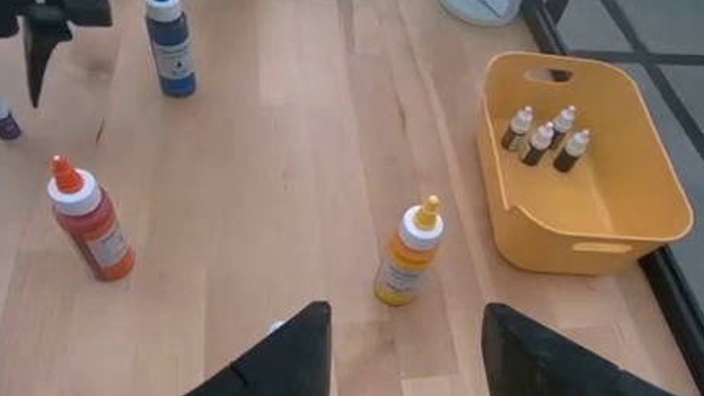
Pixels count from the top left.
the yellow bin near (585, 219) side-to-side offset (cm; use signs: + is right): 20
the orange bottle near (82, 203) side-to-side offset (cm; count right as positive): -18
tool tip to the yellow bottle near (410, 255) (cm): 24
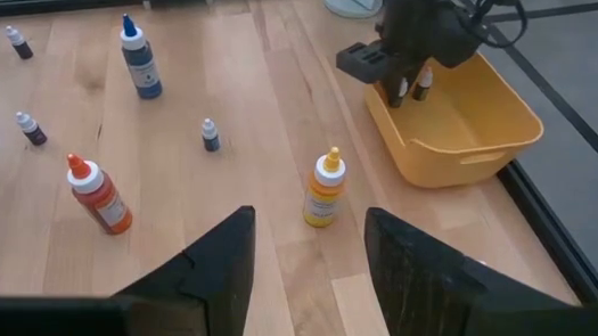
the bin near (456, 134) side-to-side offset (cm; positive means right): 22
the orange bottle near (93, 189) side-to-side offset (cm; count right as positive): -18
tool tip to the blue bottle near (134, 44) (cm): 42
